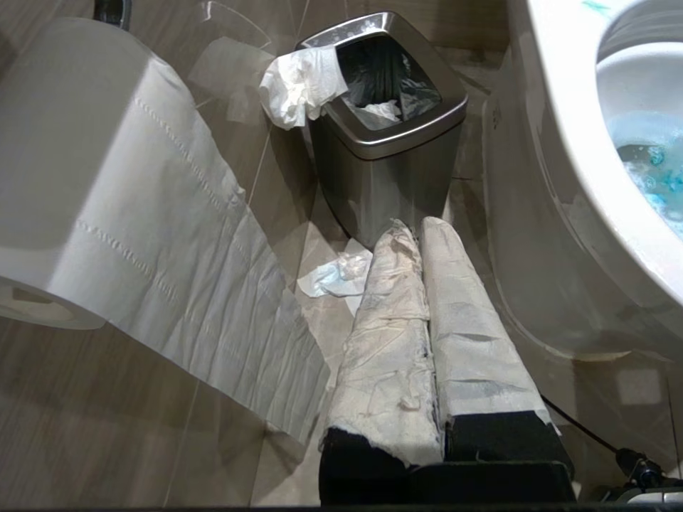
How far does the surface at <651, 227> lie from the point of view of this shot? Tell me briefly.
Roughly 345 millimetres.
Is the separation between the surface at <277, 23> and the camera under 400 millimetres?
No
Is the surface at <218, 460> or is the surface at <334, 249> the farther one from the camera? Tell me briefly.
It's the surface at <334, 249>.
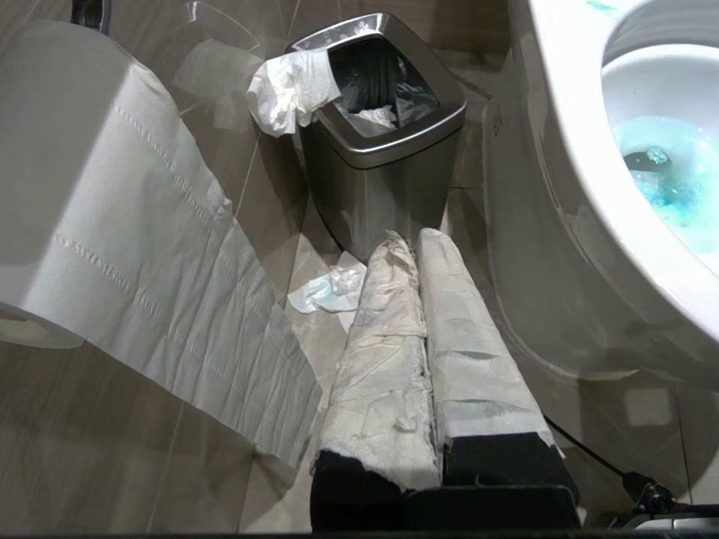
How far does the surface at <647, 234> lie from the point of view of this shot? Tell me briefly.
Roughly 359 millimetres.
Is the separation between the surface at <685, 61> and the camera under 1000 millimetres?
Yes
Is the surface at <592, 418> or is the surface at <716, 37> the farther one from the camera? Tell me briefly.
It's the surface at <592, 418>.
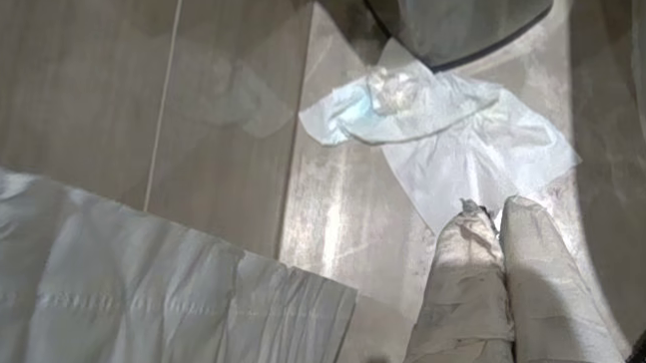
How far does the surface at <364, 80> lie from the point of view of this shot? Tell me briefly.
Roughly 695 millimetres.
Is the separation between the surface at <198, 218> and the camera under 200 millimetres?
No
Is the surface at <246, 232> or is the surface at <162, 243> the farther one from the camera? Tell me briefly.
It's the surface at <246, 232>.
